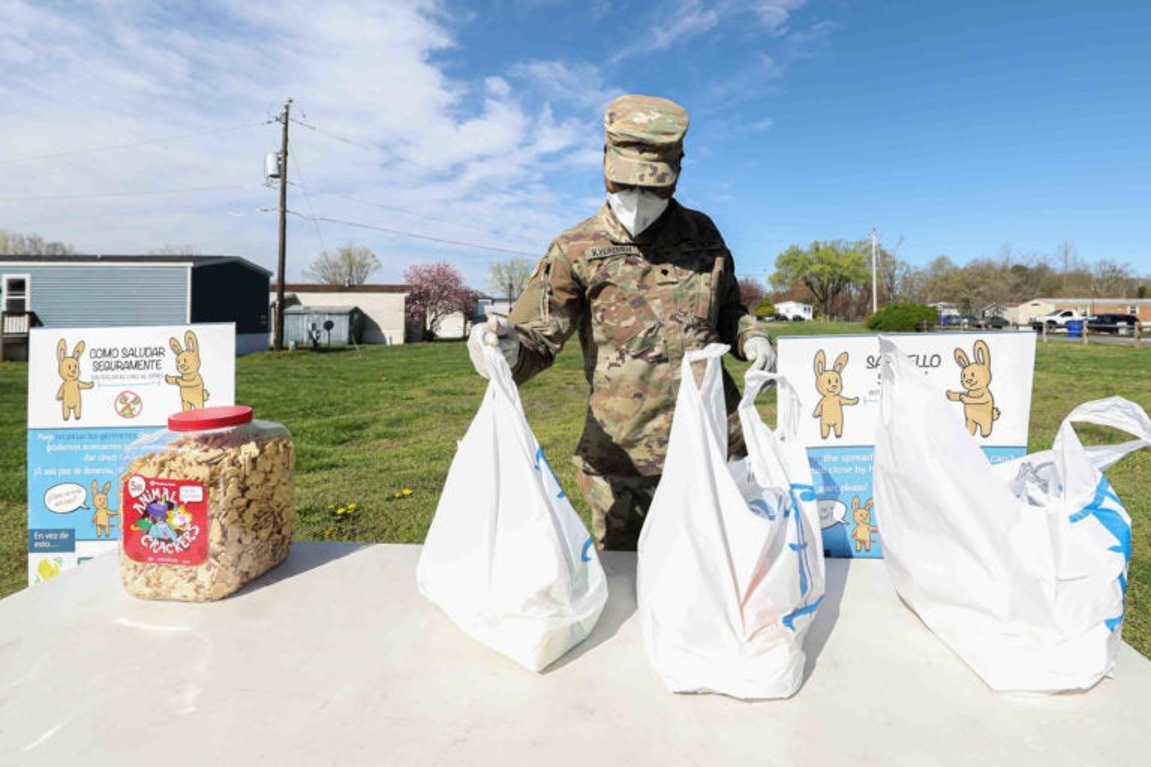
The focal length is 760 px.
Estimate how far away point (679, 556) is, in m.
1.011
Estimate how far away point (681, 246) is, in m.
1.553
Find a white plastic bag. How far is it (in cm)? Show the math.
Position in the image: (732, 546)
Endpoints: (726, 348), (732, 695)
Apparent size = sqrt((732 - 726)^2 + (695 - 348)^2) = 347 px
Real size: about 46.6 cm
Distance = focal length * real size / apparent size = 760 * 46.6 / 347 = 102.1 cm
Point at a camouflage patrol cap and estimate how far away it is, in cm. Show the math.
Position in the image: (643, 141)
Endpoints: (639, 185), (649, 96)
Apparent size = sqrt((649 - 639)^2 + (185 - 96)^2) = 90 px
Real size: about 16.3 cm
Distance = focal length * real size / apparent size = 760 * 16.3 / 90 = 137.6 cm
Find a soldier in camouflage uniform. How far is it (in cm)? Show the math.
Position in the image: (631, 312)
Endpoints: (609, 546), (649, 96)
Apparent size = sqrt((649 - 609)^2 + (546 - 96)^2) = 452 px
Real size: about 91.9 cm
Distance = focal length * real size / apparent size = 760 * 91.9 / 452 = 154.5 cm
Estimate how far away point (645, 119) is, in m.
1.388
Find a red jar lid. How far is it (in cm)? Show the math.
Position in the image: (210, 418)
Endpoints: (168, 423), (251, 412)
Apparent size = sqrt((251 - 168)^2 + (423 - 412)^2) = 84 px
Real size: about 13.3 cm
Distance = focal length * real size / apparent size = 760 * 13.3 / 84 = 120.3 cm
